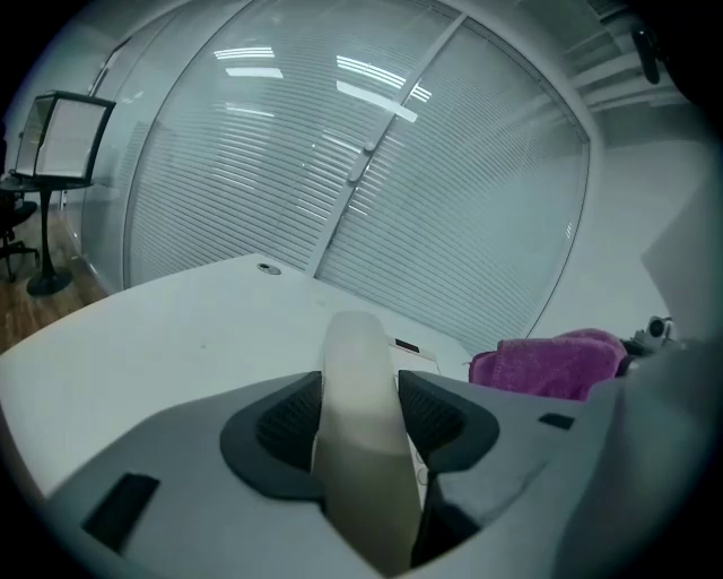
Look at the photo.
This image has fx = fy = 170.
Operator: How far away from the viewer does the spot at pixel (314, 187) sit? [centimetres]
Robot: 47.0 centimetres
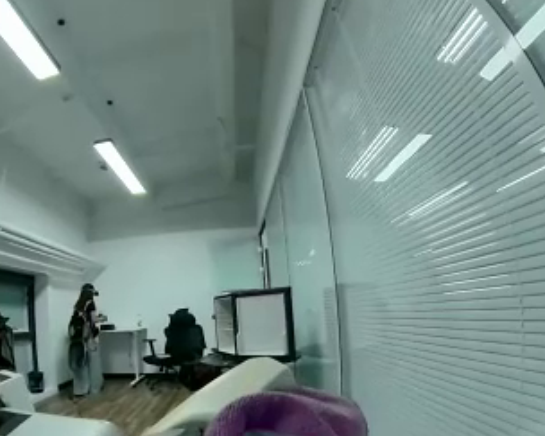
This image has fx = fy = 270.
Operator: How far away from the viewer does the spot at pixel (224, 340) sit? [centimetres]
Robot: 184.9 centimetres
